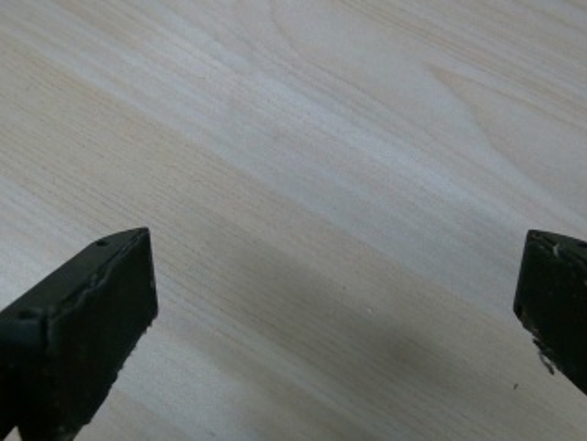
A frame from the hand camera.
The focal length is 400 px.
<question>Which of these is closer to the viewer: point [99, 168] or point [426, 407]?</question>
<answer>point [426, 407]</answer>
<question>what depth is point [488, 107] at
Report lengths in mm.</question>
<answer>142</answer>
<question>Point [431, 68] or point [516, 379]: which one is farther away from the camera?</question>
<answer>point [431, 68]</answer>
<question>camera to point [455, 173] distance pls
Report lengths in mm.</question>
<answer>137</answer>
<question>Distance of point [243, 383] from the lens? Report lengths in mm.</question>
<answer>125</answer>
